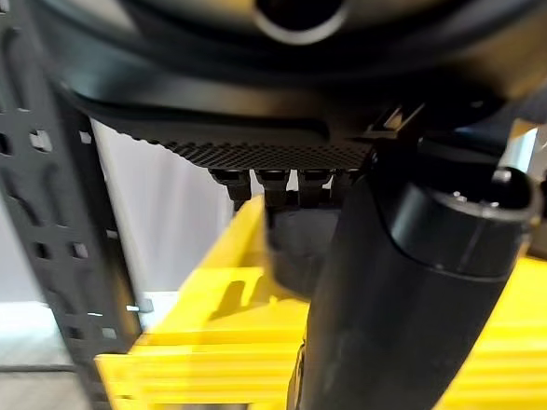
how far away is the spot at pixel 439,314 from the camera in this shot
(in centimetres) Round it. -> About 6 cm.
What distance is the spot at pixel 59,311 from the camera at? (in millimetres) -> About 215 mm.
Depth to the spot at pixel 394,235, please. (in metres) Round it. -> About 0.06 m.
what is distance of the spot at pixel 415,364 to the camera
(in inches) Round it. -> About 3 in.
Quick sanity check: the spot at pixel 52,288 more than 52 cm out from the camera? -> No.
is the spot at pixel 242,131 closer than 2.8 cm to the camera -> No.
